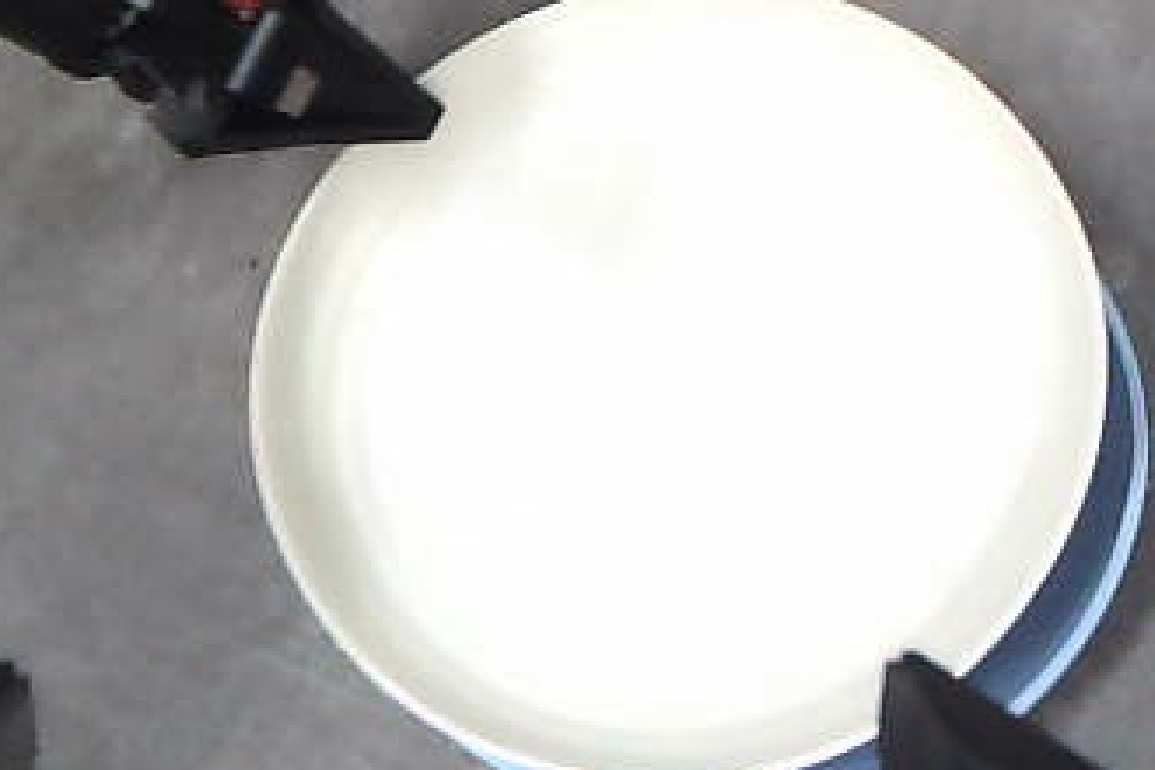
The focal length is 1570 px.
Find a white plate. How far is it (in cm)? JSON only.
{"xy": [680, 379], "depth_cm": 40.6}
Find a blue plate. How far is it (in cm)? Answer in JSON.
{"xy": [1030, 659], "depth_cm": 34.2}
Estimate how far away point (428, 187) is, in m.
0.44
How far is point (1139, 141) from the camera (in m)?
0.43
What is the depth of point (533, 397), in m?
0.41
